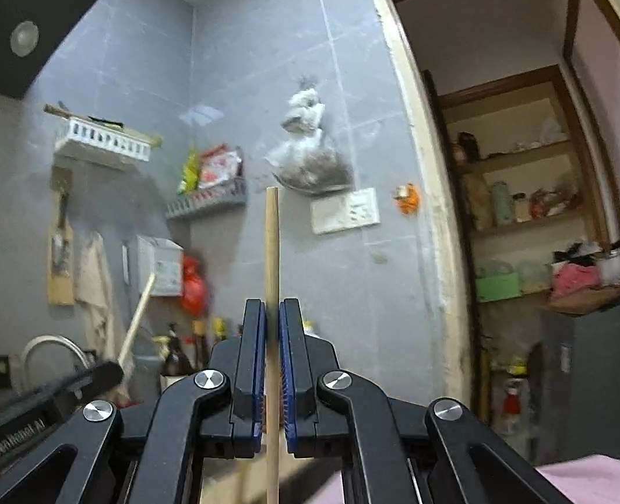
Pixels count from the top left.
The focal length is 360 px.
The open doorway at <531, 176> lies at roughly 178.6cm from the camera.
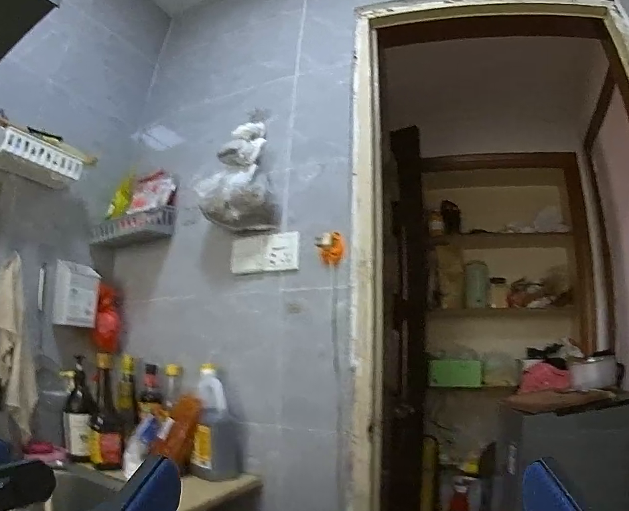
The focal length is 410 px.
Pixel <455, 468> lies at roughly 171.5cm from the camera.
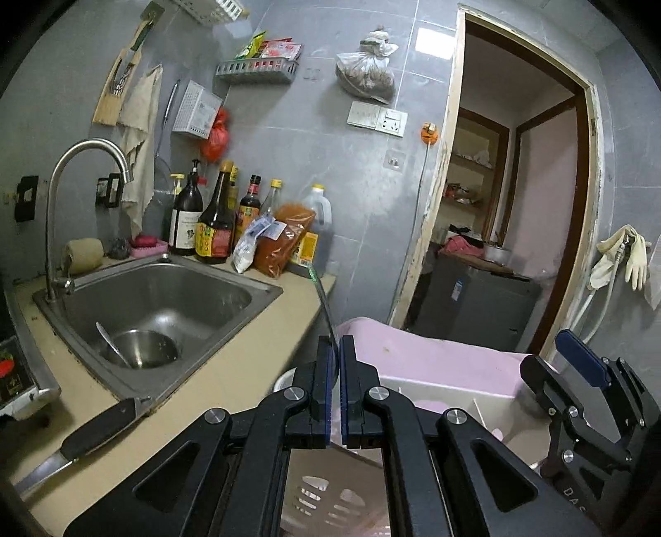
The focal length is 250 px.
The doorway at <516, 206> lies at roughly 148.5cm from the camera.
